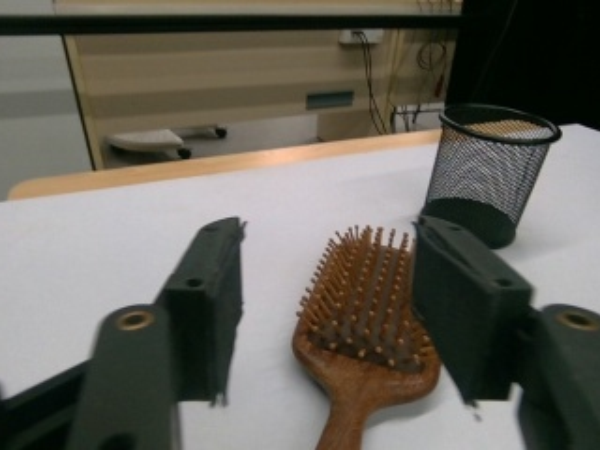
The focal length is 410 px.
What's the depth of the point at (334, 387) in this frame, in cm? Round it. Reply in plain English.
I'd estimate 21 centimeters.
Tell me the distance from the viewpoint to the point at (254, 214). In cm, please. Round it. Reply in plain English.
About 37 centimeters.
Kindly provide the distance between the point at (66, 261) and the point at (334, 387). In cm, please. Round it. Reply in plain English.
About 22 centimeters, straight-line.
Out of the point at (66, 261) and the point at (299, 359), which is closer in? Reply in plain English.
The nearer one is the point at (299, 359).
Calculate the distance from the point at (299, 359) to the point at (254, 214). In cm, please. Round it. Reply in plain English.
I get 17 centimeters.
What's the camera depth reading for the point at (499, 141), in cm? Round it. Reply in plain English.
Depth: 30 centimeters.
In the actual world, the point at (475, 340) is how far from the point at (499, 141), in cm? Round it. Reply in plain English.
Somewhere around 26 centimeters.
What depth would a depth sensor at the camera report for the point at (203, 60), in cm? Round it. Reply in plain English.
Roughly 136 centimeters.
